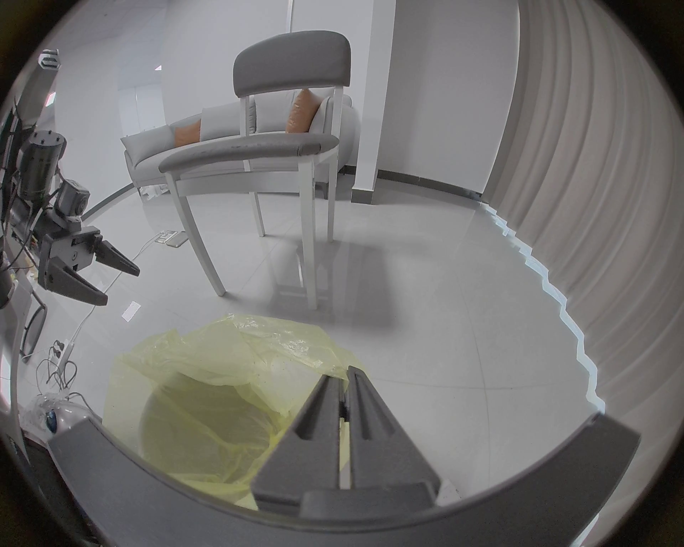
point (x=461, y=150) compared to point (x=492, y=359), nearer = point (x=492, y=359)
est. distance point (x=492, y=359) to point (x=347, y=176) (m) = 1.76
camera range to point (x=347, y=176) (m) = 1.66
distance camera to point (x=413, y=116) (m) = 1.24
nearer of point (x=487, y=160) and point (x=312, y=127) = point (x=312, y=127)
real distance point (x=312, y=127) to point (x=487, y=160) (m) = 1.61
sensor-to-point (x=348, y=140) distance (m) = 1.32
